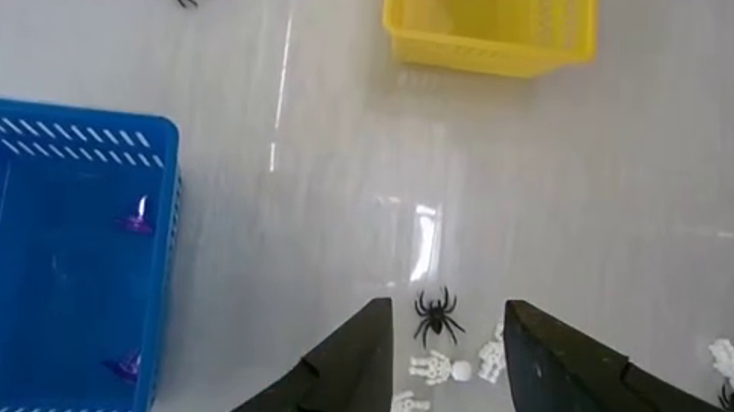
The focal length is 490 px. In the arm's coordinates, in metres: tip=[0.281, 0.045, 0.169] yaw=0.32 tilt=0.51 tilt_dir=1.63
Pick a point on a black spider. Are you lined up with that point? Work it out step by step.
Black spider: at (434, 312)
Spot straight below the gripper: (382, 312)
Offset right in the picture ≈ 0.029 m
Offset up in the picture ≈ 0.000 m
Picture right, in the arm's axes = (cos(yaw), sin(yaw)) = (cos(0.32), sin(0.32)) = (0.949, 0.315)
Picture up, in the arm's axes = (-sin(yaw), cos(yaw)) = (-0.315, 0.949)
Move = offset right × picture right + offset up × picture up = 0.029 × (0.949, 0.315) + 0.000 × (-0.315, 0.949) = (0.028, 0.009) m
Goal = tip + move = (0.281, 0.045) + (0.028, 0.009) = (0.309, 0.054) m
Length of the move = √(0.028² + 0.009²) = 0.029 m
Lined up (within 0.02 m)? 0.029 ≥ 0.02, so no
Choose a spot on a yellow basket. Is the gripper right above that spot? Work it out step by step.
Yellow basket: at (498, 17)
Spot straight below the gripper: (382, 312)
Offset right in the picture ≈ 0.071 m
Offset up in the picture ≈ 0.183 m
Picture right, in the arm's axes = (cos(yaw), sin(yaw)) = (cos(0.32), sin(0.32)) = (0.949, 0.315)
Picture up, in the arm's axes = (-sin(yaw), cos(yaw)) = (-0.315, 0.949)
Move = offset right × picture right + offset up × picture up = 0.071 × (0.949, 0.315) + 0.183 × (-0.315, 0.949) = (0.010, 0.196) m
Goal = tip + move = (0.281, 0.045) + (0.010, 0.196) = (0.291, 0.241) m
Length of the move = √(0.010² + 0.196²) = 0.196 m
Lined up (within 0.02 m)? 0.196 ≥ 0.02, so no
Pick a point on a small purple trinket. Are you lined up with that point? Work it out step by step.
Small purple trinket: at (137, 224)
Spot straight below the gripper: (382, 312)
Offset right in the picture ≈ -0.133 m
Offset up in the picture ≈ 0.047 m
Picture right, in the arm's axes = (cos(yaw), sin(yaw)) = (cos(0.32), sin(0.32)) = (0.949, 0.315)
Picture up, in the arm's axes = (-sin(yaw), cos(yaw)) = (-0.315, 0.949)
Move = offset right × picture right + offset up × picture up = -0.133 × (0.949, 0.315) + 0.047 × (-0.315, 0.949) = (-0.141, 0.003) m
Goal = tip + move = (0.281, 0.045) + (-0.141, 0.003) = (0.140, 0.048) m
Length of the move = √((-0.141)² + 0.003²) = 0.141 m
Lined up (within 0.02 m)? 0.141 ≥ 0.02, so no
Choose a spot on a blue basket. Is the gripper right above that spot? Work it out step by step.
Blue basket: at (43, 282)
Spot straight below the gripper: (382, 312)
Offset right in the picture ≈ -0.178 m
Offset up in the picture ≈ 0.016 m
Picture right, in the arm's axes = (cos(yaw), sin(yaw)) = (cos(0.32), sin(0.32)) = (0.949, 0.315)
Picture up, in the arm's axes = (-sin(yaw), cos(yaw)) = (-0.315, 0.949)
Move = offset right × picture right + offset up × picture up = -0.178 × (0.949, 0.315) + 0.016 × (-0.315, 0.949) = (-0.174, -0.041) m
Goal = tip + move = (0.281, 0.045) + (-0.174, -0.041) = (0.107, 0.004) m
Length of the move = √((-0.174)² + (-0.041)²) = 0.179 m
Lined up (within 0.02 m)? 0.179 ≥ 0.02, so no
